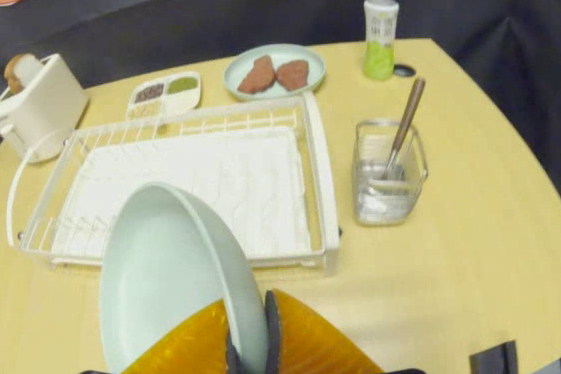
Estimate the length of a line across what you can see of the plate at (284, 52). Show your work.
Actual size ~ 20.1 cm
Opposite edges: (224, 76), (325, 65)
Apparent size = sqrt((325 - 224)**2 + (76 - 65)**2) = 102 px
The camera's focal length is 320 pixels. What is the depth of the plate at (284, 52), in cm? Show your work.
Depth = focal length * actual size / apparent size = 320 * 20.1 / 102 = 63.1 cm
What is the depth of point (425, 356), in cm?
22.6
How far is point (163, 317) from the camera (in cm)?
19.8
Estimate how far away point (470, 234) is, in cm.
31.5
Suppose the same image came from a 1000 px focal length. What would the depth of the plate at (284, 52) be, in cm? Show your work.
Depth = focal length * actual size / apparent size = 1000 * 20.1 / 102 = 197.1 cm
